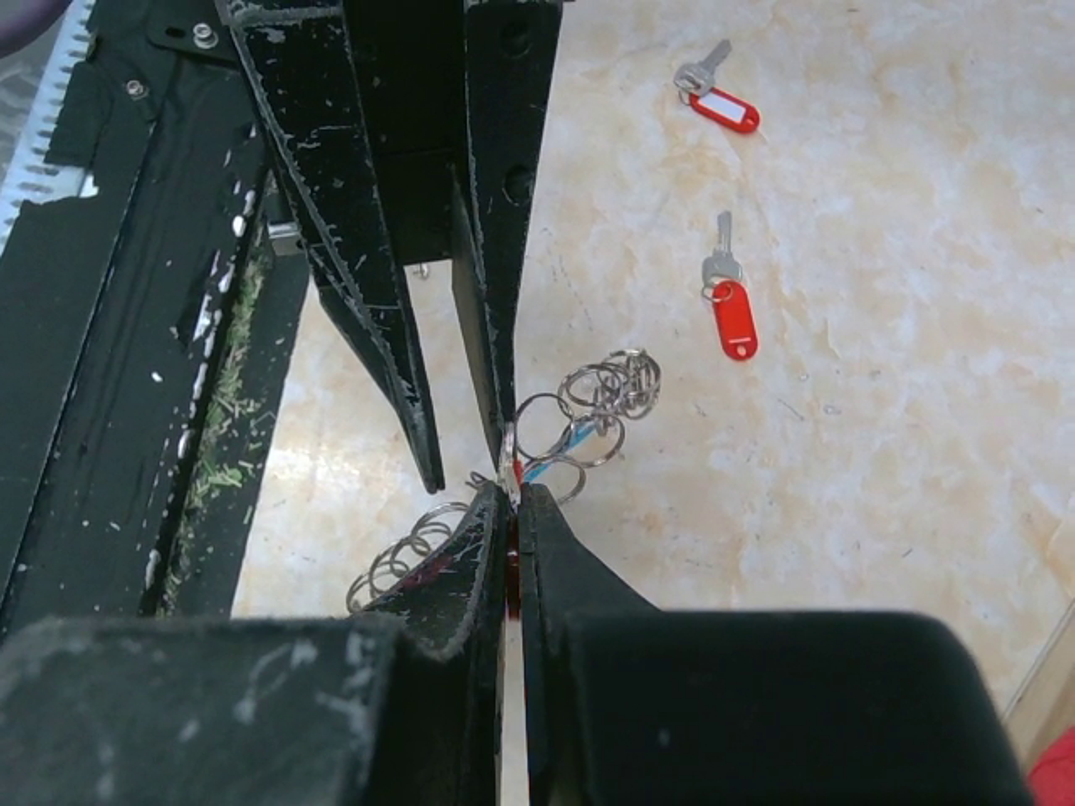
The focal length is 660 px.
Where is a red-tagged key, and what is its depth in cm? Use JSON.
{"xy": [723, 108], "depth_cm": 41.8}
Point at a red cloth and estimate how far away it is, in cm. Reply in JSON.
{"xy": [1050, 763], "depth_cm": 30.2}
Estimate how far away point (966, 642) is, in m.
0.36
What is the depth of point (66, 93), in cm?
36.5
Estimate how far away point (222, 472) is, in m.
0.35
